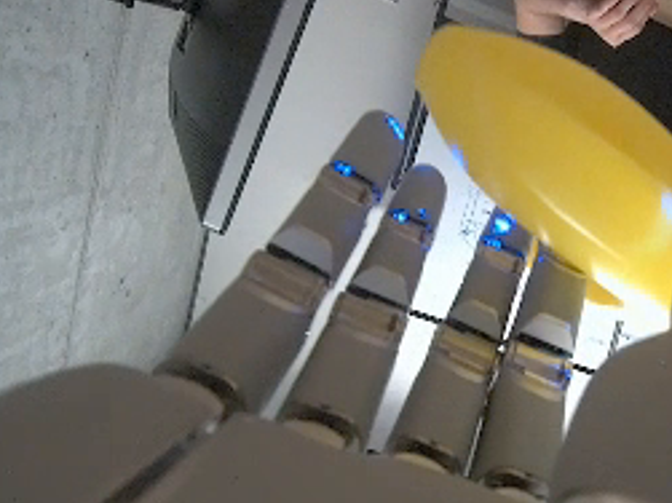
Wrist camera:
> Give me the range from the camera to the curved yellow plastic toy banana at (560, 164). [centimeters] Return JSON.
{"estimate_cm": 12.2}
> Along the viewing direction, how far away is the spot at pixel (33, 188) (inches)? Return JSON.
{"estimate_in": 55.0}
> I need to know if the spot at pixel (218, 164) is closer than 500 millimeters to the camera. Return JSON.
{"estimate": false}
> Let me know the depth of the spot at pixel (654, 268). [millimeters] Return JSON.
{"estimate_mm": 119}
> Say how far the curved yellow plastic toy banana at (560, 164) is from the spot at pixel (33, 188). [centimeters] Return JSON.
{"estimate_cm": 140.5}
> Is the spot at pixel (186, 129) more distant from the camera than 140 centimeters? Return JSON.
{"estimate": false}
